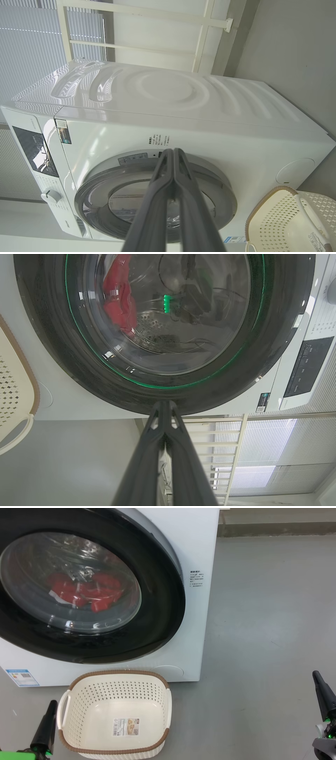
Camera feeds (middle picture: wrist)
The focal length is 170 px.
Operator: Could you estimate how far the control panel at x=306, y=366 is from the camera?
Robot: about 36.7 cm
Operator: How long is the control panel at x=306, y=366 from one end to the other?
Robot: about 13.1 cm
